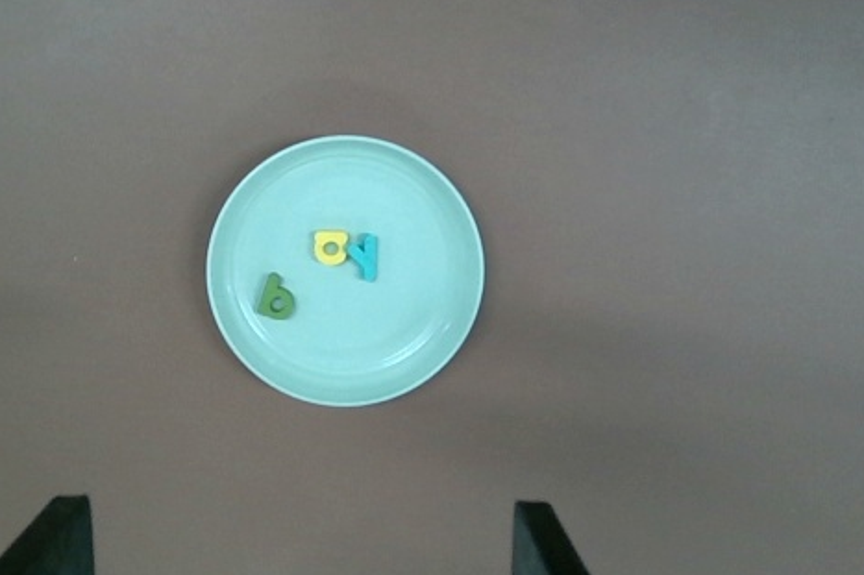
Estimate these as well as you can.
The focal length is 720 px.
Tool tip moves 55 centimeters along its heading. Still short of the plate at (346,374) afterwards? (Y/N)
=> N
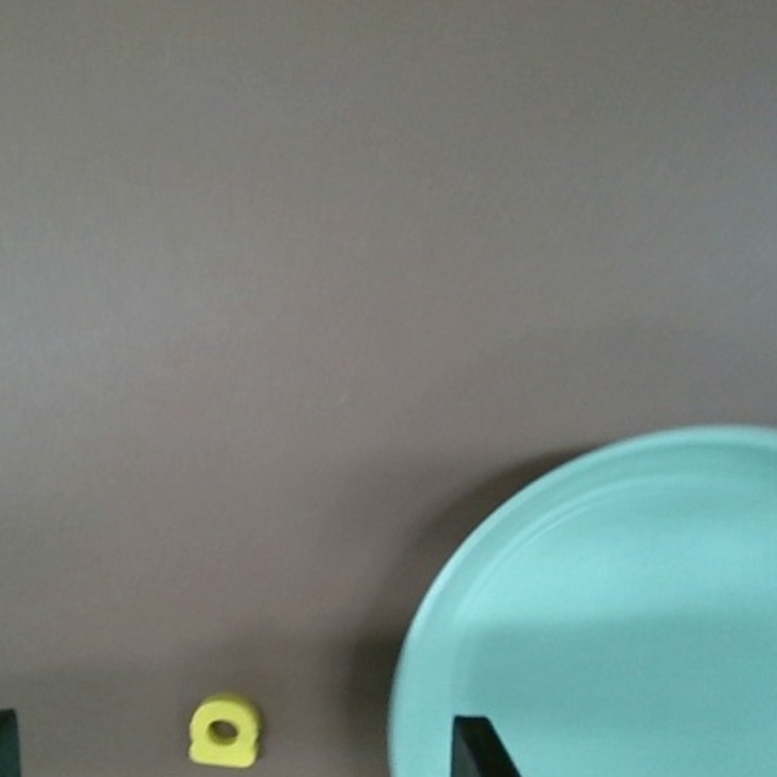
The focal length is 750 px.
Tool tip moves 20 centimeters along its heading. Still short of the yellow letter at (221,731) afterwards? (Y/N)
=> N
